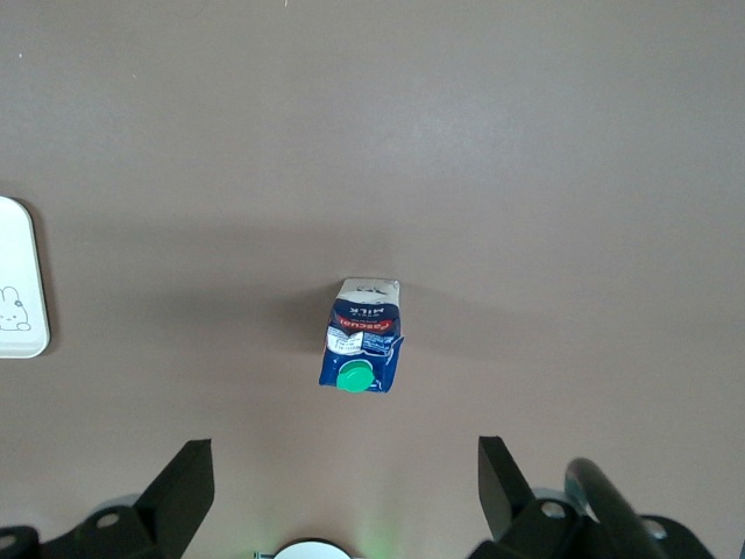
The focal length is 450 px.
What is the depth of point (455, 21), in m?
0.532
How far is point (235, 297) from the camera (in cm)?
61.0
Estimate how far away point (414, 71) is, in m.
0.545
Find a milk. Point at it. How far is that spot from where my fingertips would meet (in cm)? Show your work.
Where the fingertips would meet: at (345, 445), depth ~ 16.4 cm
Milk: at (364, 335), depth ~ 41.5 cm
Ahead = object depth - fingertip depth = 41.5 - 16.4 = 25.1 cm
Right of the fingertips ~ 0.1 cm
Down from the fingertips ~ -1.0 cm
Total distance = sqrt(ahead**2 + right**2 + down**2) = sqrt(25.1**2 + 0.1**2 + (-1.0)**2) = 25.1 cm
